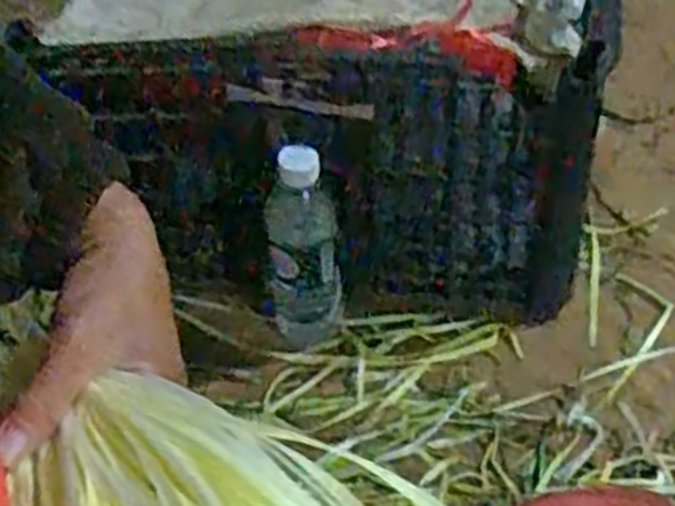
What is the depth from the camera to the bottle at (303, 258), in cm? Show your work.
Edge pixels: (293, 143), (309, 346)
Actual size across the view ≈ 17.4 cm
Apparent size = sqrt((309 - 293)^2 + (346 - 143)^2) = 204 px
Focal length ≈ 970 px
Distance from the camera = focal length * actual size / apparent size = 970 * 17.4 / 204 = 82.7 cm
